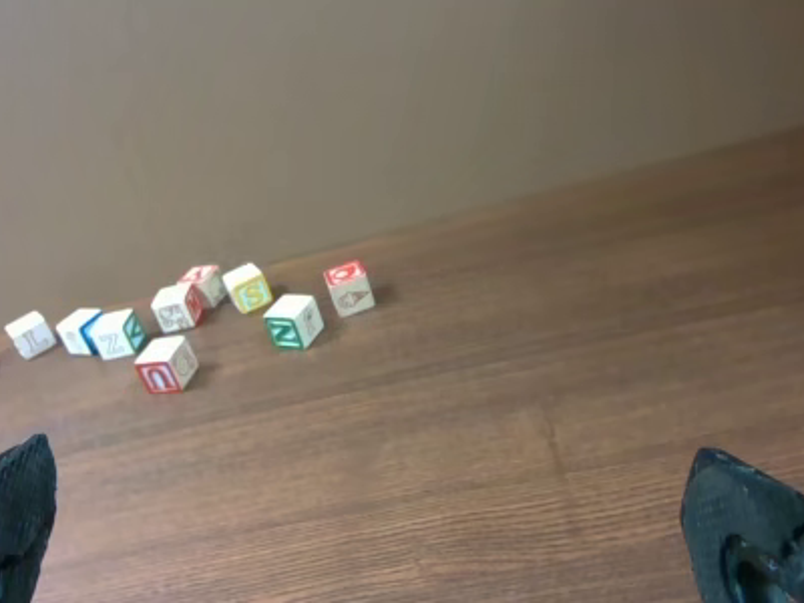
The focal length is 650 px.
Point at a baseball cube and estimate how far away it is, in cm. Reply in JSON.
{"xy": [346, 278], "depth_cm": 50.1}
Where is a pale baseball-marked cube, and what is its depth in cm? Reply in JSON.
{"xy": [167, 360], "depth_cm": 46.8}
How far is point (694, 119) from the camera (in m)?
0.596
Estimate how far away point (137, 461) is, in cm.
41.7
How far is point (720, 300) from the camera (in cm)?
40.2
